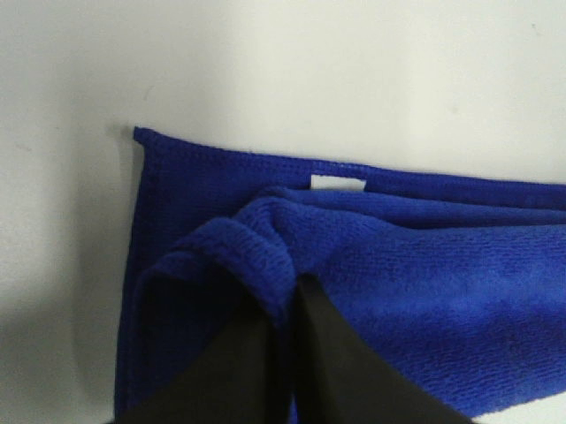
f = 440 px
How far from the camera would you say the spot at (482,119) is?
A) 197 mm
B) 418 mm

A

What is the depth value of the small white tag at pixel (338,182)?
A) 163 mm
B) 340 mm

A

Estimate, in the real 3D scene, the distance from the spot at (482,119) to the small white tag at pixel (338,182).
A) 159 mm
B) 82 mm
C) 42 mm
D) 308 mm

B

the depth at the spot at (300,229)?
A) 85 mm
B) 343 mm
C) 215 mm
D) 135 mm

D

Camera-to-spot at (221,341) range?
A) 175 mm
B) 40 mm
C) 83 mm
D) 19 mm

C

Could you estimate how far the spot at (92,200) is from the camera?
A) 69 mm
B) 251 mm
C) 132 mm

C

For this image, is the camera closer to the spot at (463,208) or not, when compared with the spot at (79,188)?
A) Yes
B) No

B

